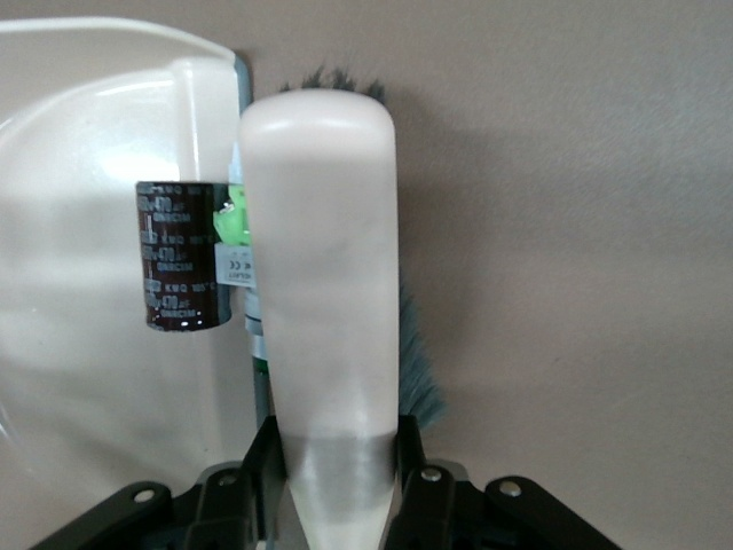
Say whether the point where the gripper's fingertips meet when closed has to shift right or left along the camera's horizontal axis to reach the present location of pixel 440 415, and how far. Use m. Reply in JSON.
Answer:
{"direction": "right", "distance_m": 0.039}

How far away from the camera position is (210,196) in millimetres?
150

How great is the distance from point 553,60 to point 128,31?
14.7 centimetres

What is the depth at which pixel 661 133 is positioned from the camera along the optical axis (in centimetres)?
14.1

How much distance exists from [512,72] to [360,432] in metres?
0.126

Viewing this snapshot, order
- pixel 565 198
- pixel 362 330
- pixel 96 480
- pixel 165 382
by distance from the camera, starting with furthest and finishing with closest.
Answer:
pixel 96 480 > pixel 165 382 > pixel 565 198 > pixel 362 330

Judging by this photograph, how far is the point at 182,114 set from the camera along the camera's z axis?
16.9 centimetres

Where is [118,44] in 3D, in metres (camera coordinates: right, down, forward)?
(-0.092, -0.086, 0.161)

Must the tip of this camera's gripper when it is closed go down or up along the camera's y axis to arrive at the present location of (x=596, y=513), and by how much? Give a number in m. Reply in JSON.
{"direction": "down", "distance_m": 0.034}

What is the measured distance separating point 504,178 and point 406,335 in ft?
0.225

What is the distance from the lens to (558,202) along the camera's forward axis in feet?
0.499

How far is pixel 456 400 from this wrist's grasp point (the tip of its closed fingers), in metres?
0.048

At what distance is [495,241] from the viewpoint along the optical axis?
15.9 centimetres

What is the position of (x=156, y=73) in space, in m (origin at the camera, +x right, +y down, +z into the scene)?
(-0.082, -0.078, 0.168)

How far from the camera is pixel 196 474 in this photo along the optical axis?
0.684 ft

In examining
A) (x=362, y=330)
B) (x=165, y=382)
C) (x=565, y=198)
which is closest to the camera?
(x=362, y=330)

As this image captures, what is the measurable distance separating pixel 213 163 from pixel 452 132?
0.090 metres

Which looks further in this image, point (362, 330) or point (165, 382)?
point (165, 382)

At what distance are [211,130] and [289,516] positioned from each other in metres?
0.170

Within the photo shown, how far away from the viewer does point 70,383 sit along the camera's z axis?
21.3 centimetres

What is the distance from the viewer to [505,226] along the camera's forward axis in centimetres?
15.7

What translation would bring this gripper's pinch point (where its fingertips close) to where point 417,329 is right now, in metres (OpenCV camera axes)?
(0.029, -0.039, 0.008)

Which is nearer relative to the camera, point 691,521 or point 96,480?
point 691,521

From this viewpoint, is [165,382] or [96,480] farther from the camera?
[96,480]

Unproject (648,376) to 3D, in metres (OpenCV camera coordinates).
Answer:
(0.101, 0.036, 0.158)

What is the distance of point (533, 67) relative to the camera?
145 millimetres

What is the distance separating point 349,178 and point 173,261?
2.95 inches
